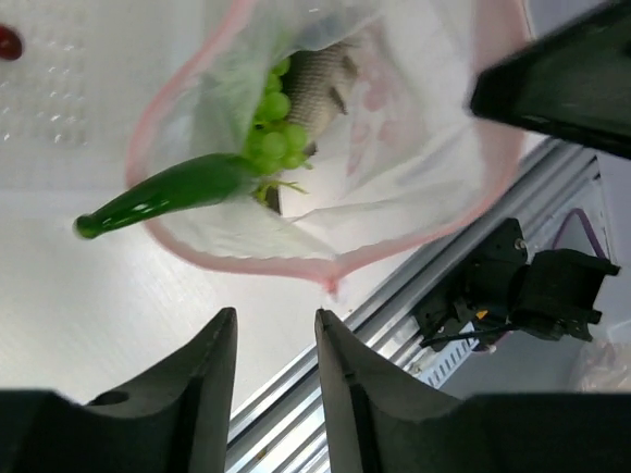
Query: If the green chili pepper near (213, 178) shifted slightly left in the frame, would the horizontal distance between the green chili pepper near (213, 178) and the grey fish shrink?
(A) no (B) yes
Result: A
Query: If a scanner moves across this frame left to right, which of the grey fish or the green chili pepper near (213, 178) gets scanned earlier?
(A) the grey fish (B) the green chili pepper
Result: B
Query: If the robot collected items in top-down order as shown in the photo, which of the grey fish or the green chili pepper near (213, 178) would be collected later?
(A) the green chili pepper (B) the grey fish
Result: A
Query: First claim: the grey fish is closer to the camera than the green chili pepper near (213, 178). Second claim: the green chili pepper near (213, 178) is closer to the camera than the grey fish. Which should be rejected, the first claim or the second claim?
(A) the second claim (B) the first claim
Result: B
